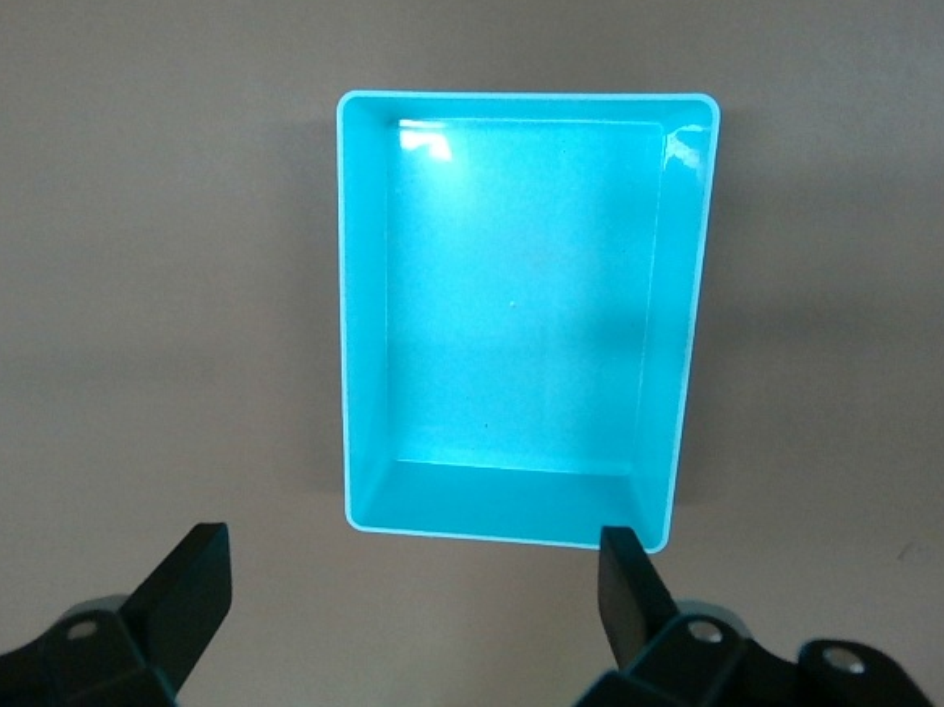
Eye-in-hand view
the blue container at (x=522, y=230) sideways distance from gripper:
Right 0.07m
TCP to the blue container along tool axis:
0.36m
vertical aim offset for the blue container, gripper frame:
Up 0.11m
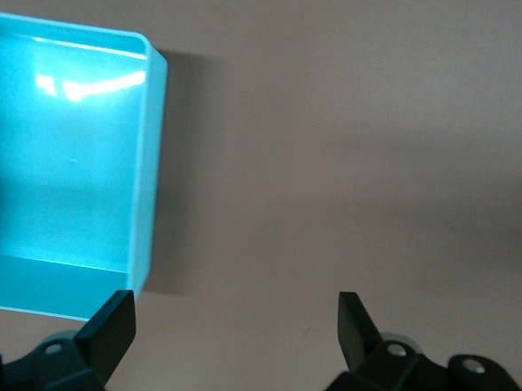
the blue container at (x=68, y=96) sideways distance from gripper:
Left 0.23m
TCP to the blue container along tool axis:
0.29m
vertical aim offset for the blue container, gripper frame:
Up 0.14m
